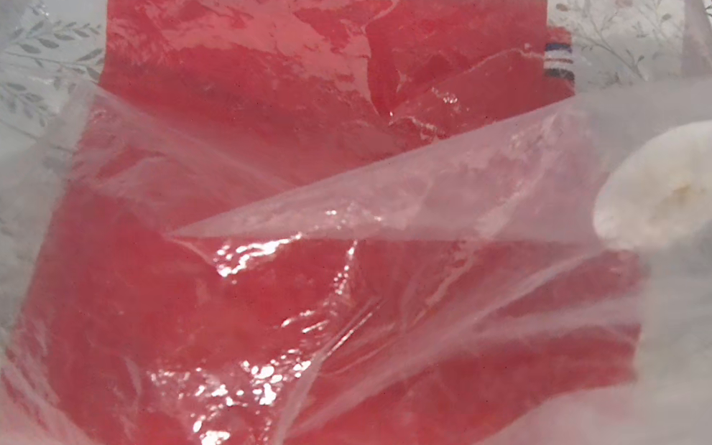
3D distance between the surface at (29, 123) and the surface at (37, 90): 1.8 cm
3D distance between the surface at (652, 59) and the surface at (55, 81): 36.2 cm
3D distance between the surface at (675, 18) and the surface at (14, 16): 41.1 cm
the surface at (14, 16) depth from viewpoint: 31.3 cm
the surface at (55, 81) z-depth: 29.8 cm
range to the surface at (652, 59): 32.3 cm
closest to lens, the surface at (29, 123) or the surface at (675, 18): The surface at (29, 123)
the surface at (37, 90) camera distance: 29.5 cm
